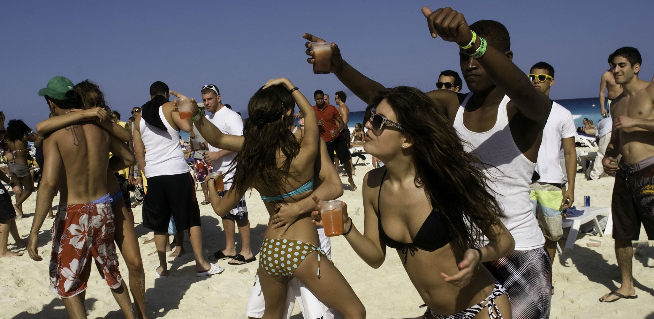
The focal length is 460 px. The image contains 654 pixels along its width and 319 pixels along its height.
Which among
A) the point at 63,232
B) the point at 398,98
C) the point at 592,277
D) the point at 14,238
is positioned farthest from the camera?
the point at 14,238

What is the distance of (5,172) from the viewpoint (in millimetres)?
12898

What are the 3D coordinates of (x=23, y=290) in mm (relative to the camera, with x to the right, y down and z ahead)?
(-3453, 1495, 5258)

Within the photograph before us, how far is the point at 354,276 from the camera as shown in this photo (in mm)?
5445

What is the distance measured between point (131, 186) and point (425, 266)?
499cm

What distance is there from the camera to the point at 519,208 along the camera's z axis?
7.64ft

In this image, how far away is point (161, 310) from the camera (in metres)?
4.74

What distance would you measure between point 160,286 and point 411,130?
14.2ft

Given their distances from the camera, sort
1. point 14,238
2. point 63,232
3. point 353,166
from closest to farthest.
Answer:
point 63,232, point 14,238, point 353,166

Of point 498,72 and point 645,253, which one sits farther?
point 645,253

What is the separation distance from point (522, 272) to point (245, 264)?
4.27 metres

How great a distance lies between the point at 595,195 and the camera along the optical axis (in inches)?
335

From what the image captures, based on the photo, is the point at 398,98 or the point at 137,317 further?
the point at 137,317

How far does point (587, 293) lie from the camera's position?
185 inches

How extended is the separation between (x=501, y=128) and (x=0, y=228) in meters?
6.95

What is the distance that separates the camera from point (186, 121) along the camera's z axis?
158 inches

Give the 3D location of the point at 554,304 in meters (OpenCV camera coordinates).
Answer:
(2.21, 1.41, 4.48)

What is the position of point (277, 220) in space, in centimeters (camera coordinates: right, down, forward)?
(-30, 37, 284)

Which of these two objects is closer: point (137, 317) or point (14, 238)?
point (137, 317)

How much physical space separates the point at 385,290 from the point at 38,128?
11.7ft

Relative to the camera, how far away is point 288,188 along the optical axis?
3004 mm

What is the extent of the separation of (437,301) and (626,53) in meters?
3.79

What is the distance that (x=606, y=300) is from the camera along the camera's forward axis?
4465mm
